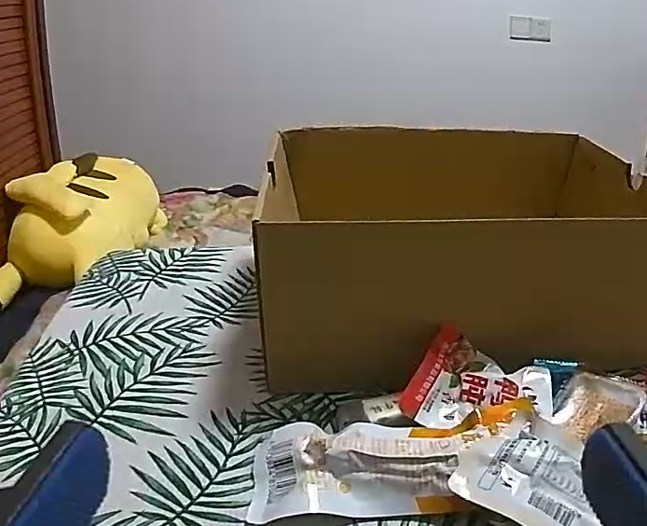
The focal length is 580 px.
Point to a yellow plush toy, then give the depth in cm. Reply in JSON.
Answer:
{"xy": [77, 216], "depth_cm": 98.7}

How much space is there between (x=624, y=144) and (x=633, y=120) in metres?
0.111

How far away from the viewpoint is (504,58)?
6.669 feet

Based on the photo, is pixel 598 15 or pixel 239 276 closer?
pixel 239 276

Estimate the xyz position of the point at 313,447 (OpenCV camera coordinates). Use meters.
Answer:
(-0.005, 0.095, 0.284)

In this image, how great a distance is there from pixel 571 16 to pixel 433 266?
209.3 cm

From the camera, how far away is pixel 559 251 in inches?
12.22

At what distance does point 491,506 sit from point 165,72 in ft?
6.946

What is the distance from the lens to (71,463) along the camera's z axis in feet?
0.310

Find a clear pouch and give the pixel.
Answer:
[352,469]

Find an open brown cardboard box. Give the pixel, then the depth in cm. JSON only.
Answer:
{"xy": [478, 286], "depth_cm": 32.4}

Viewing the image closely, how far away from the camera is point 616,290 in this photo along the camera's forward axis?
0.319 metres

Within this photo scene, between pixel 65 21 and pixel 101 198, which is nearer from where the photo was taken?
pixel 101 198

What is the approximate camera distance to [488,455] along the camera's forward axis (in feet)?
0.797

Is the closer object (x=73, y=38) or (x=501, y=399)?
(x=501, y=399)

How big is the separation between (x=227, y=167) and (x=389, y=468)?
205.7cm

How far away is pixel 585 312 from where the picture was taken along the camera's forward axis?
1.078ft

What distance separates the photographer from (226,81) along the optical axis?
2.072 m

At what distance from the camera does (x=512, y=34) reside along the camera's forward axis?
1.989 m

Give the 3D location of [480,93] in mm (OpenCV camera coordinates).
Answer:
(605, -657, 2098)
